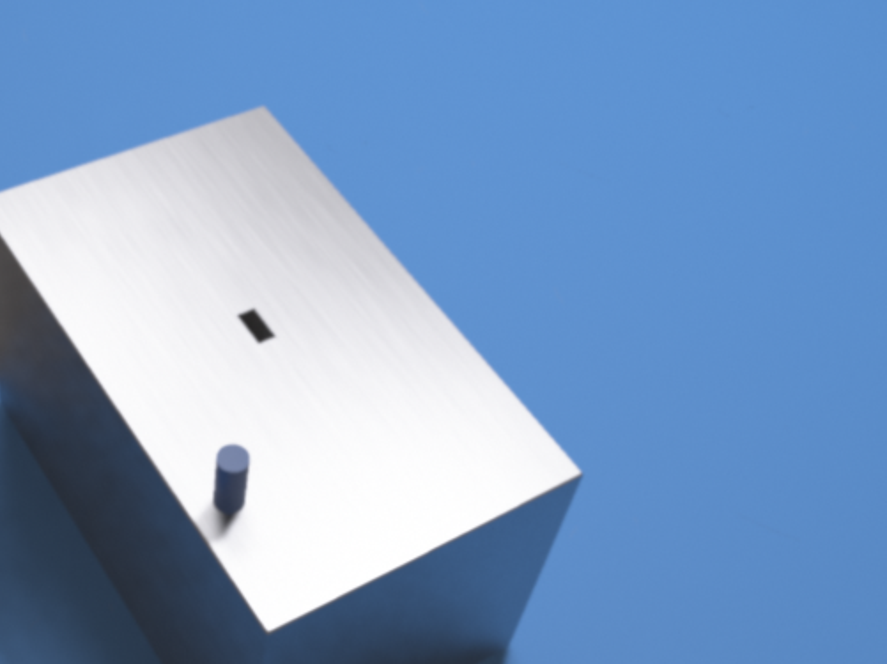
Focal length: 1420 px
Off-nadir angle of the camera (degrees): 43°
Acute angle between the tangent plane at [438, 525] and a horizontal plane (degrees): 0°
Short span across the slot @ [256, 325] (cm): 0.5 cm
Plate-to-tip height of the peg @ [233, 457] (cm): 1.5 cm
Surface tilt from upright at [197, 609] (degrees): 0°
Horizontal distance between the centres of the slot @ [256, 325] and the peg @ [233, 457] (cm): 5.0 cm
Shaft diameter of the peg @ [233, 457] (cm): 0.7 cm
